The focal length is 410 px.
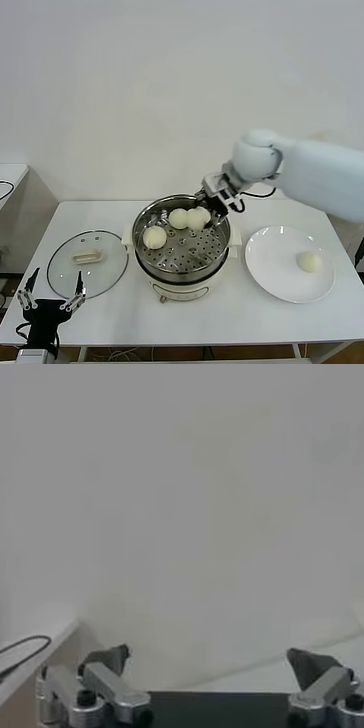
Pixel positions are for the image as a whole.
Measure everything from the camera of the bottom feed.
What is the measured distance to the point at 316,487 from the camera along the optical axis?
687 millimetres

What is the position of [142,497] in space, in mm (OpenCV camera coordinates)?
(-70, -88, 739)

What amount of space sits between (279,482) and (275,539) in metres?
0.099

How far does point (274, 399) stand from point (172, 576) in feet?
1.160

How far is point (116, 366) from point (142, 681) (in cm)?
58.4

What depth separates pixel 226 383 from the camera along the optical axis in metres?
0.682

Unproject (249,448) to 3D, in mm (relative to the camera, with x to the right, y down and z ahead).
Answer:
(116, -165, 695)

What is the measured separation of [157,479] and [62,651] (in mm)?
394

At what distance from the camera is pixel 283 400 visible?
26.45 inches

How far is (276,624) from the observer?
74.0 centimetres

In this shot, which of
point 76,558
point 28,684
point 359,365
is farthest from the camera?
point 28,684

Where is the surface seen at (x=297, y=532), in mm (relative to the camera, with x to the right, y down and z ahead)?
(202, -25, 706)

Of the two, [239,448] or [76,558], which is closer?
[239,448]

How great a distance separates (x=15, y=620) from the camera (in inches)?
32.37

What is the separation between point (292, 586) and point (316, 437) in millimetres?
258

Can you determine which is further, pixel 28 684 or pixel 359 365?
pixel 28 684

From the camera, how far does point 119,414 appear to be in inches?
28.33

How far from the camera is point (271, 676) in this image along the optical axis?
70.3cm

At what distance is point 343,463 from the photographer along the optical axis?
0.673 metres

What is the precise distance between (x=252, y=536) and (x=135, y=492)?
22.3 centimetres

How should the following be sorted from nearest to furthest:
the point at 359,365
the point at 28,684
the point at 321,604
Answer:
the point at 359,365 < the point at 321,604 < the point at 28,684

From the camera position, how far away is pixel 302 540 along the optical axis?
70.7cm

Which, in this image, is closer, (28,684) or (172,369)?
(172,369)
